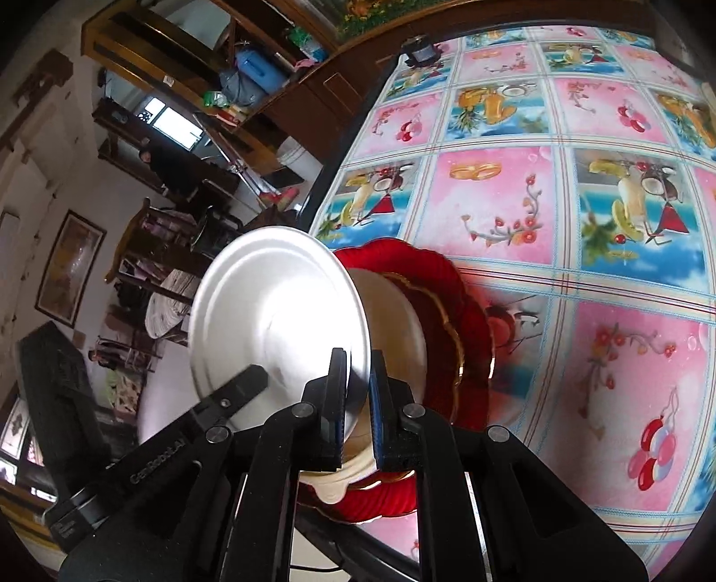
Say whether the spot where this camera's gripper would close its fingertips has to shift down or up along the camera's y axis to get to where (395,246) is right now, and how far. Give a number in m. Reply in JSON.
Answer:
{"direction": "up", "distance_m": 0.070}

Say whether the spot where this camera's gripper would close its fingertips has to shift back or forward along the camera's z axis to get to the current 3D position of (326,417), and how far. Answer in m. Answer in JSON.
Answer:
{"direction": "back", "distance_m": 0.052}

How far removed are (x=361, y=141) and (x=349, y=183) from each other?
9.3cm

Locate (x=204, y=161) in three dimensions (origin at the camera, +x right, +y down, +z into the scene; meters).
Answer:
(-1.939, -1.697, 2.875)

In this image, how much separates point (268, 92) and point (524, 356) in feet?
5.827

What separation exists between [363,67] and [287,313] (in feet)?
4.739

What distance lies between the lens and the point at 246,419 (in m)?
0.156

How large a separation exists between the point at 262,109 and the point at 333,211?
1.515 m

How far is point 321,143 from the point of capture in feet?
5.054

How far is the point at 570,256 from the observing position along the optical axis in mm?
151

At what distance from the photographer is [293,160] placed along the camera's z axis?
1.745m

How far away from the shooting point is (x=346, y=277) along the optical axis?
0.118 m

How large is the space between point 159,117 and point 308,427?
5.219 meters

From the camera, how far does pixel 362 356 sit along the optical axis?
0.107m

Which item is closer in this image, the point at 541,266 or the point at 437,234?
the point at 541,266

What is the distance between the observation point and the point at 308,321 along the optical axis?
0.165 m

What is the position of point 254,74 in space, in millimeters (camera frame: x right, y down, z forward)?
(-576, -1244, 1127)

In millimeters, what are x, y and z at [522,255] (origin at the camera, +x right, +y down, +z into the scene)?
(123, -28, 176)

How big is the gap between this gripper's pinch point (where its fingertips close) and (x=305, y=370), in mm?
48

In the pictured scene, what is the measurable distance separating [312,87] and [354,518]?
156.4 centimetres

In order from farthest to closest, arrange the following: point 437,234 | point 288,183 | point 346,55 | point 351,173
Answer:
point 288,183 → point 346,55 → point 351,173 → point 437,234

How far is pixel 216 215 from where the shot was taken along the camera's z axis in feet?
3.268

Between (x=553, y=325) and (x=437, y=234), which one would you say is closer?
(x=553, y=325)

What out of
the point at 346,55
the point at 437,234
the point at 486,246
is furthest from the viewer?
the point at 346,55

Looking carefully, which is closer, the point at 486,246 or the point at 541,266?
the point at 541,266

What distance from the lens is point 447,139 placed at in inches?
10.48

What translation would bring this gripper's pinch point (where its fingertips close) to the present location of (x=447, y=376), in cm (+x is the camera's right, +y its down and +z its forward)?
(4.6, 0.6, 0.4)
